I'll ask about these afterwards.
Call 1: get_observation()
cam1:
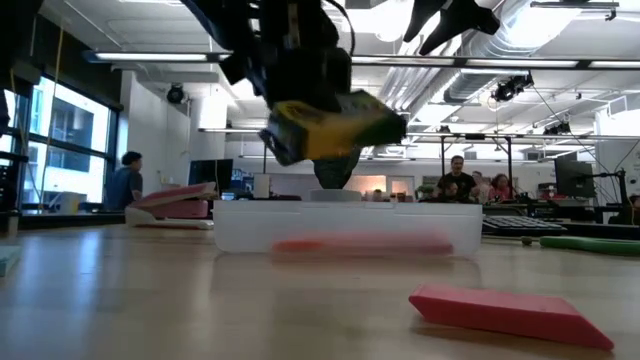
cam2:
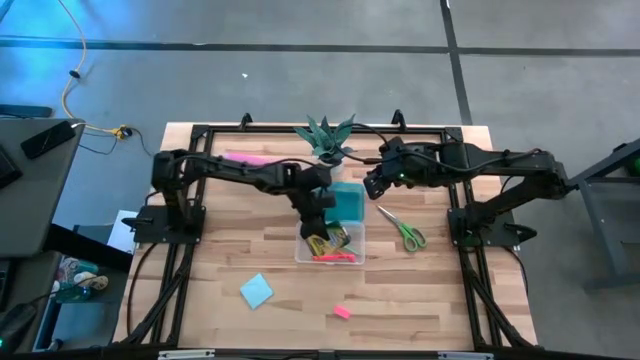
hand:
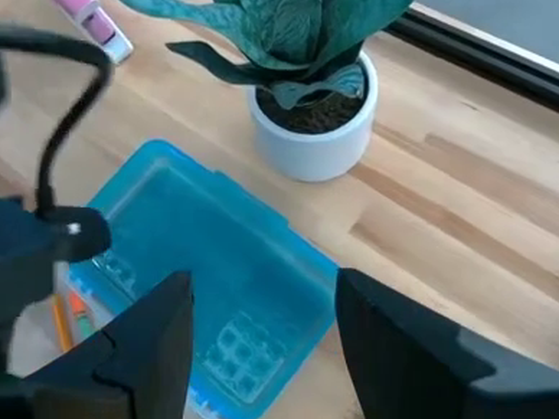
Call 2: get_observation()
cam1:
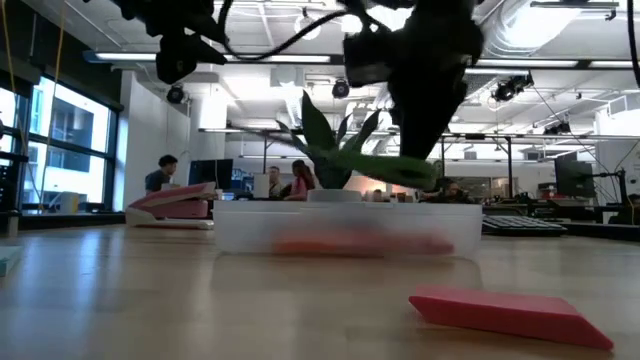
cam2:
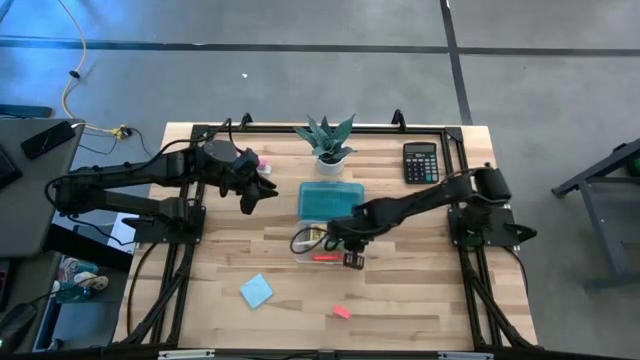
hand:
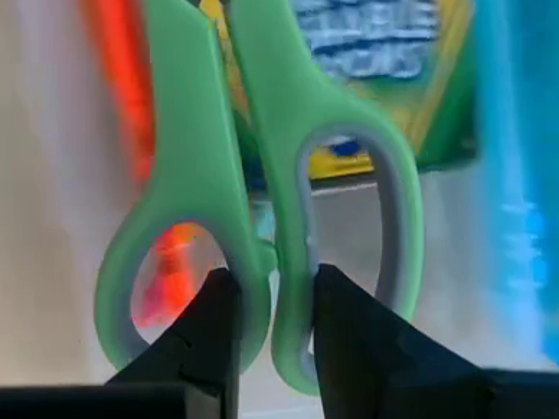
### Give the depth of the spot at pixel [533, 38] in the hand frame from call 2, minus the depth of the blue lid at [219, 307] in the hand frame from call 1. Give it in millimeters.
-207

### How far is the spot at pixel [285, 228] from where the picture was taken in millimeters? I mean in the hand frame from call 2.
102

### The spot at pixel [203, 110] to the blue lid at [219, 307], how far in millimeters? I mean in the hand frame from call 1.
192

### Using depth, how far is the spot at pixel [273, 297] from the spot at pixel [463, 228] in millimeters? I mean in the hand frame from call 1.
160

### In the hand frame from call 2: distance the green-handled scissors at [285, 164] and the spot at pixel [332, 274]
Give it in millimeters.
26

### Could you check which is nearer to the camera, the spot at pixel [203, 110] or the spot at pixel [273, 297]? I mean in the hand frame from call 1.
spot at pixel [273, 297]

